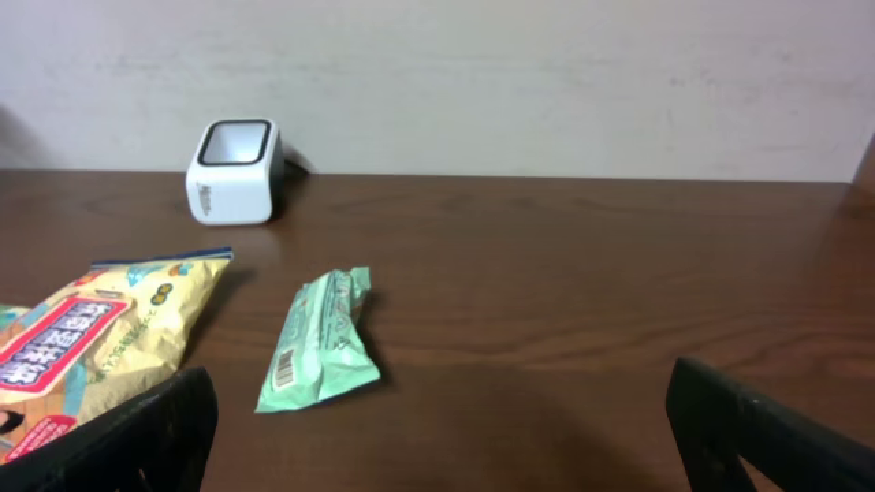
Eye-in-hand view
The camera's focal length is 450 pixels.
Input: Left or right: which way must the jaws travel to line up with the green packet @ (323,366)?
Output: left
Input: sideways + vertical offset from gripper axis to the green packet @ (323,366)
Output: 70mm left, 115mm down
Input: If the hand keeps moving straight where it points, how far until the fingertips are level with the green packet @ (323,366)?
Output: 149mm
